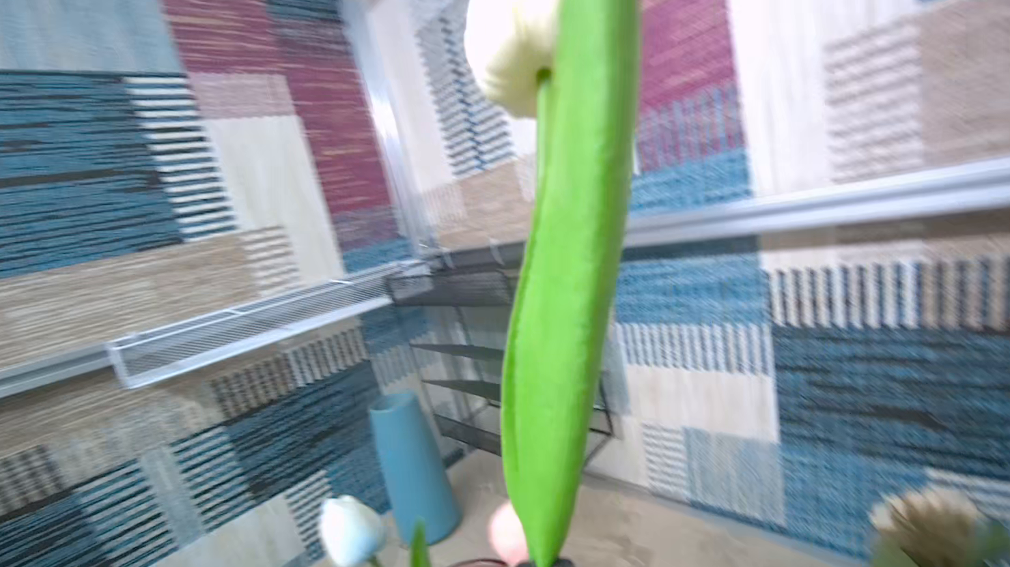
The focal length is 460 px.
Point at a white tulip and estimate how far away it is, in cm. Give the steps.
Position in the image: (352, 532)
Endpoints: (334, 498), (366, 561)
Size in pixels = sqrt((366 - 334)^2 + (561 - 498)^2) = 71 px
Physical size ≈ 4.1 cm
Depth = focal length * physical size / size in pixels = 460 * 4.1 / 71 = 26.6 cm
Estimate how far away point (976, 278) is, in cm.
40.3
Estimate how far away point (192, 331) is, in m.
0.605
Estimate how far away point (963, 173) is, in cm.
35.2
